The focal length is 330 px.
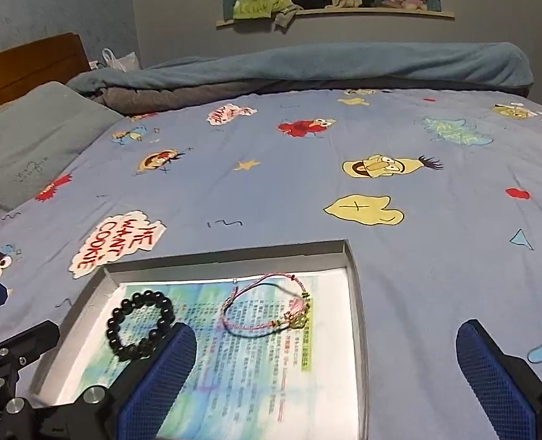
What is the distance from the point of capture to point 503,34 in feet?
5.05

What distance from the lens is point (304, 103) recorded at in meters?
0.90

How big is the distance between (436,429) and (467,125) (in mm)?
651

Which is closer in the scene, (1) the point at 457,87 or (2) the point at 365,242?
(2) the point at 365,242

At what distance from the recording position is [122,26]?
183.4 centimetres

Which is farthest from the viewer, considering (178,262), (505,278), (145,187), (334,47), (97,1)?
(97,1)

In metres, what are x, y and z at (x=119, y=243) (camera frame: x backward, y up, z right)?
(-0.444, -0.032, -0.226)

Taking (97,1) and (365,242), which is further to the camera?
(97,1)

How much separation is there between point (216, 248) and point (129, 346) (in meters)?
0.16

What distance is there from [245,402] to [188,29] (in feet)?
7.88

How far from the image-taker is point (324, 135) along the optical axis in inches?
25.82

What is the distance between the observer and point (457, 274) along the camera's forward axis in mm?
271

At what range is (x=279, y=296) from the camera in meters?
0.30

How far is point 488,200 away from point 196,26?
226.8 cm

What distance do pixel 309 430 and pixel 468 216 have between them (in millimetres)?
306

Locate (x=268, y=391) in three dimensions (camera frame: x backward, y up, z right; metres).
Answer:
(-0.219, -0.127, -0.006)

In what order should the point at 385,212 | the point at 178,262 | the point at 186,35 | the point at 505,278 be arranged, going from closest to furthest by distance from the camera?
the point at 505,278
the point at 178,262
the point at 385,212
the point at 186,35

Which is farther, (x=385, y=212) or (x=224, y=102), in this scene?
(x=224, y=102)

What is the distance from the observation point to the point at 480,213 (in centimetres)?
34.3

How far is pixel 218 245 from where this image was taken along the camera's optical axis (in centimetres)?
39.2

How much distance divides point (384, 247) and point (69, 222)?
1.785ft

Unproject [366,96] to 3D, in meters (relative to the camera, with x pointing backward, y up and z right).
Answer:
(-0.899, 0.377, 0.277)

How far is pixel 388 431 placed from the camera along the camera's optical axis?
169mm
